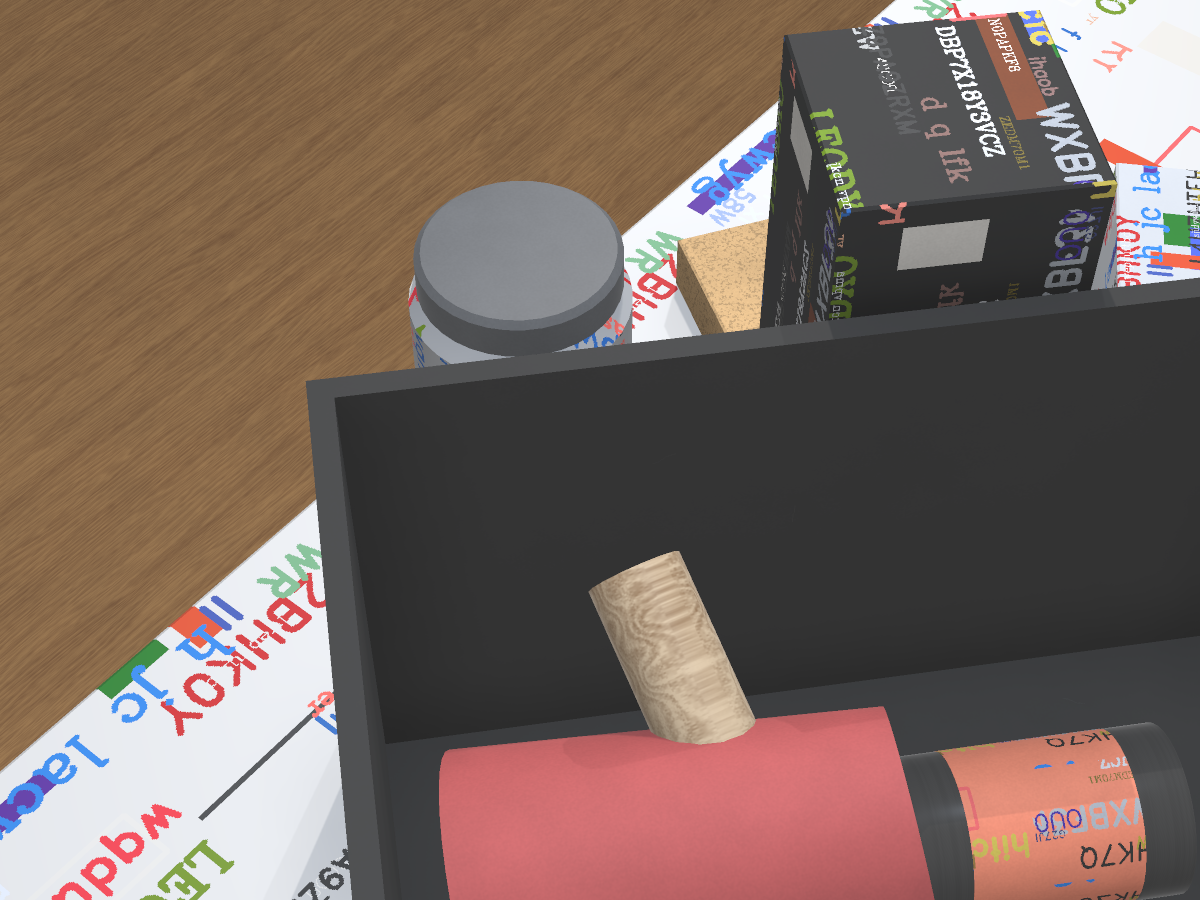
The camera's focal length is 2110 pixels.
| closer to camera (the bottle near (x=1056, y=817) vs the spot at pixel (x=1106, y=286)) | the bottle near (x=1056, y=817) |
| the spot at pixel (x=1072, y=719) distance from lens | 677 mm |
| the bottle near (x=1056, y=817) → the spot at pixel (x=640, y=335) length | 267 mm |
